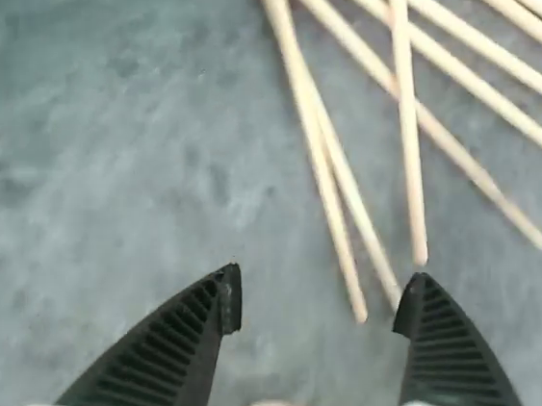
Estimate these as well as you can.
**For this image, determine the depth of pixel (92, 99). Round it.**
Relative to the camera, pixel (92, 99) sits at a depth of 16 cm.

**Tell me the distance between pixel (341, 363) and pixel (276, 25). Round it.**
A string stretched from pixel (341, 363) to pixel (276, 25) would measure 16 cm.

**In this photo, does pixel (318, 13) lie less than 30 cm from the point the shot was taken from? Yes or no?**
yes

